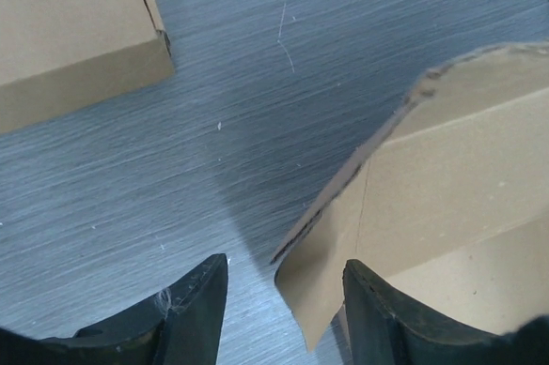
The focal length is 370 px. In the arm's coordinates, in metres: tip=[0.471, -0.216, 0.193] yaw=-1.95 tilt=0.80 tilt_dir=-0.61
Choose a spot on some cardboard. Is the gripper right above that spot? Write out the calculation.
Cardboard: pixel (66, 51)
Going straight down, the gripper lands at: (235, 215)
Error right in the image ≈ -0.110 m
Error up in the image ≈ 0.108 m
Image right, in the arm's axes = (cos(yaw), sin(yaw)) = (cos(-1.95), sin(-1.95)) = (-0.370, -0.929)
Image up, in the arm's axes = (-sin(yaw), cos(yaw)) = (0.929, -0.370)
Move = error right × image right + error up × image up = -0.110 × (-0.370, -0.929) + 0.108 × (0.929, -0.370) = (0.141, 0.062) m
New position = tip + move = (0.471, -0.216) + (0.141, 0.062) = (0.612, -0.154) m
Length of the move = √(0.141² + 0.062²) = 0.154 m
Lined up (within 0.02 m)? 0.154 ≥ 0.02, so no
